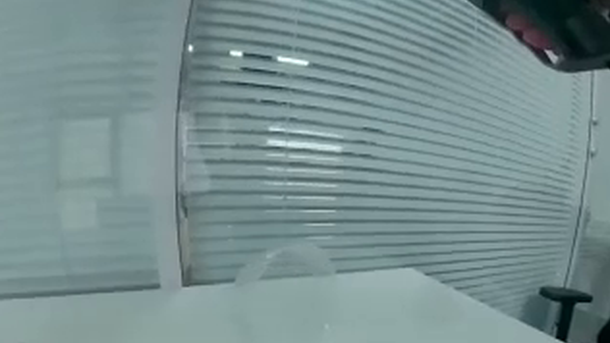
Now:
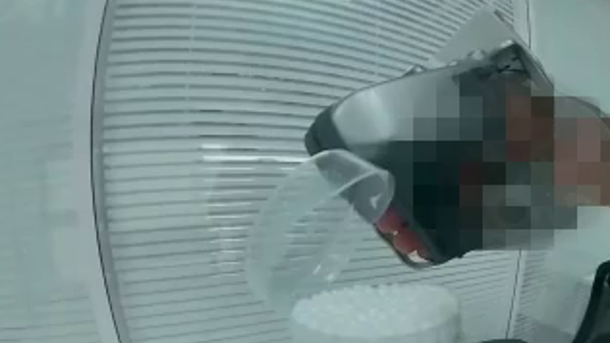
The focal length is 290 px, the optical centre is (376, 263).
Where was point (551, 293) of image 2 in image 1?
[599, 252]
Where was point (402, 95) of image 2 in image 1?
moved
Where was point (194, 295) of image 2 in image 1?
[281, 170]
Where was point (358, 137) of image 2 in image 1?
moved
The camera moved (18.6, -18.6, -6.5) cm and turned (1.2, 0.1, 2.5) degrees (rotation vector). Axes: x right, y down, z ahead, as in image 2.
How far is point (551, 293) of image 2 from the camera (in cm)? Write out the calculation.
Same point in image 1: (599, 252)
Lens distortion: too large to triangulate
Depth ~ 106.6 cm
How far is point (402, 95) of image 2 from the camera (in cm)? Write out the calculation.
Same point in image 1: it moved, so can't triangulate
Depth ~ 10.2 cm
